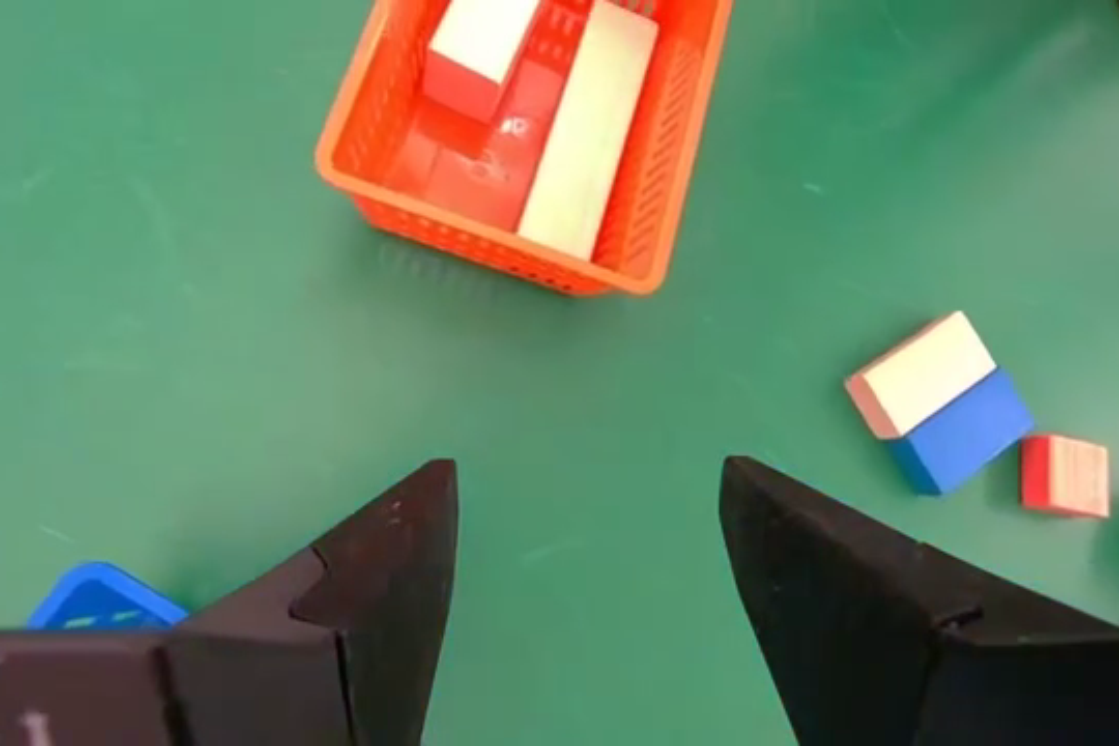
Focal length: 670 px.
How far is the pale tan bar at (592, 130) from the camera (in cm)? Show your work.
Actual span ~ 2.9 cm
Endpoints: (556, 118), (624, 141)
Span in pixels = sqrt((624 - 556)**2 + (141 - 118)**2) = 72 px
Depth = focal length * actual span / span in pixels = 670 * 2.9 / 72 = 27.0 cm
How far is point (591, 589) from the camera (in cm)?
25.1
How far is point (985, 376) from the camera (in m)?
0.286
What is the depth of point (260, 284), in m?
0.244
